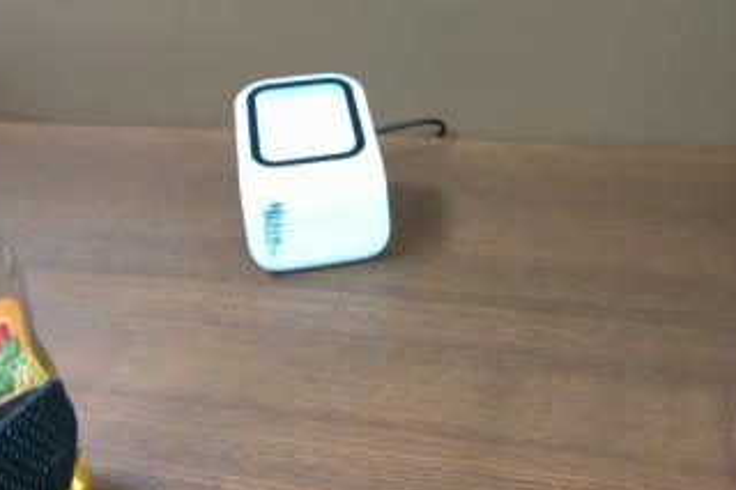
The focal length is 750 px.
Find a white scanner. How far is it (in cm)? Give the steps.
Pixel: (311, 169)
Edge pixels: (240, 180), (380, 162)
Size in pixels = sqrt((380 - 240)**2 + (180 - 162)**2) = 141 px
Physical size ~ 8.7 cm
Distance = focal length * physical size / size in pixels = 750 * 8.7 / 141 = 46.3 cm
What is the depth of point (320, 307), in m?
0.445
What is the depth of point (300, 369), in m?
0.394
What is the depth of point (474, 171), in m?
0.597
